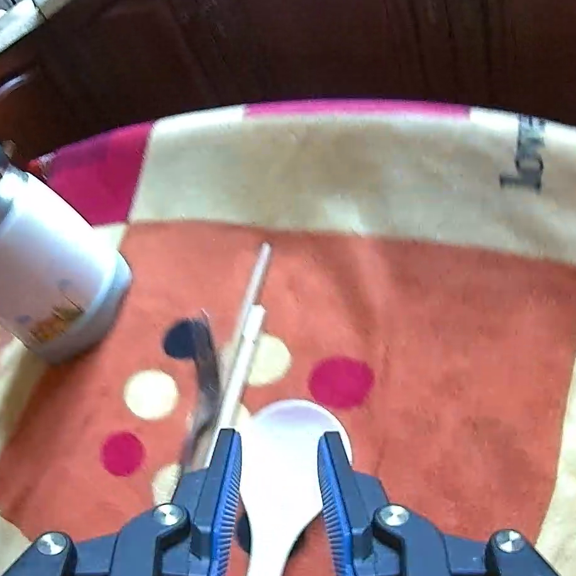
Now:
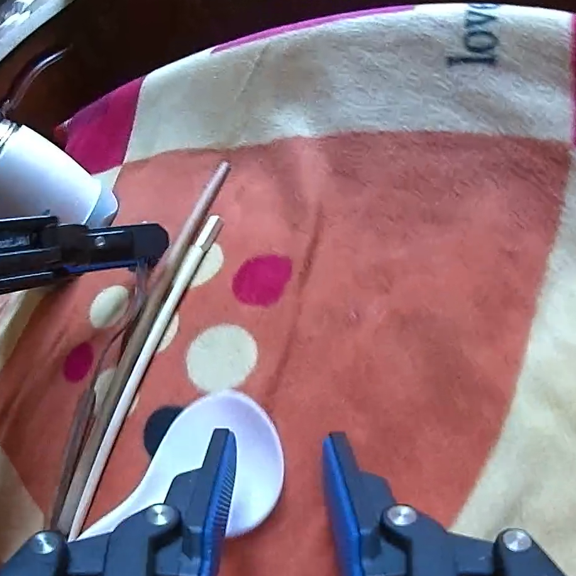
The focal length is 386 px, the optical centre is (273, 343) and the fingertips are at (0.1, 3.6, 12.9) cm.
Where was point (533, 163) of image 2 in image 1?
[566, 284]
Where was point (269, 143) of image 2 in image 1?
[319, 233]
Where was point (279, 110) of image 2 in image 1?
[328, 200]
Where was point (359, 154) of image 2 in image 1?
[420, 263]
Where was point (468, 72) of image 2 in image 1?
[518, 194]
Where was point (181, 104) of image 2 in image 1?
[206, 169]
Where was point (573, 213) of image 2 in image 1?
out of view
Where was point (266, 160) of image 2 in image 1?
[318, 253]
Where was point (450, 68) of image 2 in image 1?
[502, 187]
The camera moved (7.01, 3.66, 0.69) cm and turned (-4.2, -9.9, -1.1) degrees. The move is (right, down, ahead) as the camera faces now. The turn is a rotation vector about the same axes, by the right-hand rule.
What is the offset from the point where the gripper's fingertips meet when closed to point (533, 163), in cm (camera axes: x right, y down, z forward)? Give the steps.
In image 1: (566, 284)
Lens distortion: too large to triangulate
Estimated depth ≈ 11.9 cm
Right of the camera ≈ 10.7 cm
Down from the camera ≈ -7.4 cm
From the fingertips = (right, down, depth) - fingertips = (10.7, -7.4, 11.9) - (0.1, 3.6, 12.9) = (10.6, -11.0, -1.0) cm
Between the fingers? no
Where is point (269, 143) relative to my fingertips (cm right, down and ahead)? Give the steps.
In image 1: (319, 233)
Lens distortion: large, but it has little effect on this depth
Corrected for the turn = (319, 233) rotated by (4.2, 9.9, 1.1) degrees = (393, 198)
Parallax in x = 393 - 269 = 124 px
Pixels from centre = 393 - 273 = 120 px
Depth = (focal length · move right - pixels from centre · move ahead) / parallax = (386 · 7.01 - 120 · 0.69) / 124 = (2705.86 - 82.8) / 124 = 2623.06 / 124 = 21.2 cm
Right of the camera ≈ -0.3 cm
Down from the camera ≈ -12.2 cm
From the fingertips = (right, down, depth) - fingertips = (-0.3, -12.2, 21.2) - (0.1, 3.6, 12.9) = (-0.4, -15.8, 8.3) cm
Between the fingers? no
